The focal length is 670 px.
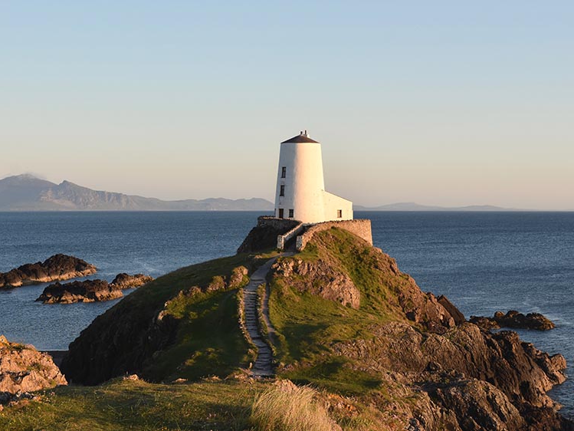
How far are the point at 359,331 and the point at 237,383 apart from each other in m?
16.9

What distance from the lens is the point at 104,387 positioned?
2932 centimetres

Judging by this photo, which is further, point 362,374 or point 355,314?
point 355,314

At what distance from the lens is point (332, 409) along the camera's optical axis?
27.6 metres

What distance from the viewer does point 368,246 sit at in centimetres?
6643

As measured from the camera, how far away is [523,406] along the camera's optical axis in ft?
154

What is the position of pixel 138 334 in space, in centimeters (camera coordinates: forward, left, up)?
(5258, 1166, -935)

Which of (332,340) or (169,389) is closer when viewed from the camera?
(169,389)

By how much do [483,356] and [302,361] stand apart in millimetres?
18466

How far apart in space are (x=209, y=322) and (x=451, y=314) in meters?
32.2

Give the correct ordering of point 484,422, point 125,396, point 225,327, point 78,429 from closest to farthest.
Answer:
point 78,429, point 125,396, point 484,422, point 225,327

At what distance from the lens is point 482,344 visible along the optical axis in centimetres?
5303

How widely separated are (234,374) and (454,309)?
4108 cm

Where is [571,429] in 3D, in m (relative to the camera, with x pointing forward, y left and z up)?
(44.24, -18.69, -14.08)

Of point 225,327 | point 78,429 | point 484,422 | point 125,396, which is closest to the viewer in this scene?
point 78,429

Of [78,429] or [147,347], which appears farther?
[147,347]

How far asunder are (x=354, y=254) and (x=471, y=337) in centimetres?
1509

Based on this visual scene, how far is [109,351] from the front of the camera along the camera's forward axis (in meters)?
53.1

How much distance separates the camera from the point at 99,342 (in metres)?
55.0

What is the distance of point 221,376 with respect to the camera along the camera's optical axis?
38.5 metres

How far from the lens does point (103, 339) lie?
179 feet

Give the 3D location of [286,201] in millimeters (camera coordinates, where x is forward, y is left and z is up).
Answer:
(71689, 84, 1507)

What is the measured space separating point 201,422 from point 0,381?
1313cm
